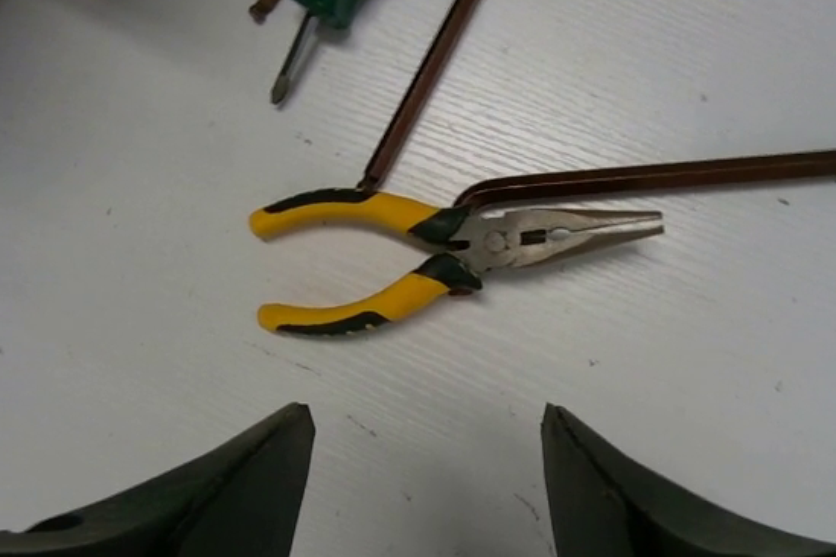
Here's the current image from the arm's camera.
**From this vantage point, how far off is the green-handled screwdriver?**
roughly 9.0 inches

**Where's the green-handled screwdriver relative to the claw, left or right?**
left

